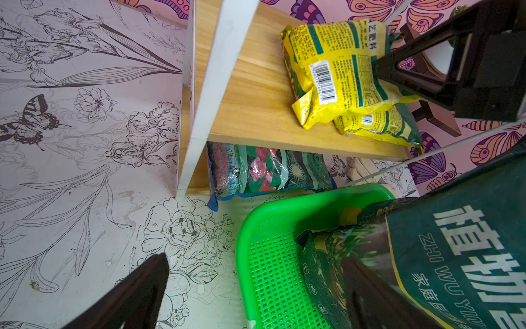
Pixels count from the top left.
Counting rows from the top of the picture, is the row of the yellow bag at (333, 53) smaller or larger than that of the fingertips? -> Smaller
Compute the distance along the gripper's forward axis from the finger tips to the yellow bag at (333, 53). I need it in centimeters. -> About 12.8 cm
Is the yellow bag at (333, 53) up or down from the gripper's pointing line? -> Up
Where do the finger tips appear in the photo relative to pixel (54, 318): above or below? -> Above
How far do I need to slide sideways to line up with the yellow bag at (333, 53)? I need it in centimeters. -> Right: 7.1 cm
